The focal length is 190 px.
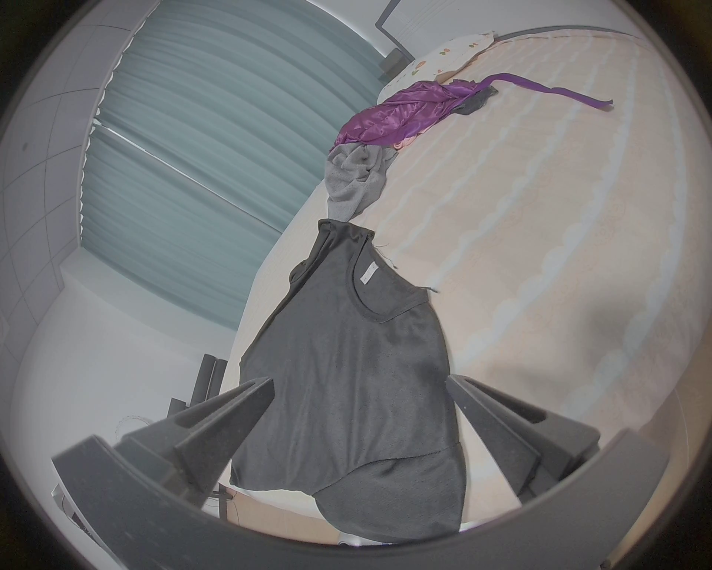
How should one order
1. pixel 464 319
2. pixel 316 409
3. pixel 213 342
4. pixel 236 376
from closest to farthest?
pixel 464 319 < pixel 316 409 < pixel 236 376 < pixel 213 342

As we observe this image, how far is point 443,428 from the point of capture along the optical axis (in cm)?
11.1

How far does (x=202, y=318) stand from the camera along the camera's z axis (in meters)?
2.080

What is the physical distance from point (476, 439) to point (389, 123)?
57.2 cm

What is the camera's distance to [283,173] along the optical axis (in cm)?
137.2

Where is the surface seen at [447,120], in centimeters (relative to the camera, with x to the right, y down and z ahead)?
(19.4, -34.6, 30.6)

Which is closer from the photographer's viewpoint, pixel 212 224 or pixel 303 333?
pixel 303 333

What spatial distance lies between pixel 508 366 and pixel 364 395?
13.3cm

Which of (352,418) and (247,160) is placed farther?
(247,160)

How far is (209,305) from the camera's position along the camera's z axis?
6.700 feet

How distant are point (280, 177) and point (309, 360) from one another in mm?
1582

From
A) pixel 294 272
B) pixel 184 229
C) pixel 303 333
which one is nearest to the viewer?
pixel 303 333

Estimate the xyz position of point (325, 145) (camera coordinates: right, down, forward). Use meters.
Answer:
(-0.238, -1.093, 1.304)

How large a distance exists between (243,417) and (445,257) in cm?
20.4

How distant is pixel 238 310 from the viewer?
7.234ft

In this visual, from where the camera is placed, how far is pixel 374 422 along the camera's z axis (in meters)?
0.152

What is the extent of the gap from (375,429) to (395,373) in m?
0.055

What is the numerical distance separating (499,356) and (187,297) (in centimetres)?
279.5

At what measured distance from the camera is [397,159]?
393 mm

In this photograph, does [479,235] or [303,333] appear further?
[303,333]

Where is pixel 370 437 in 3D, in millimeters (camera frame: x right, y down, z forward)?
(13, 138, 146)

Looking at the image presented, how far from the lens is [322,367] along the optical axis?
25.0cm

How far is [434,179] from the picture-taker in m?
0.257
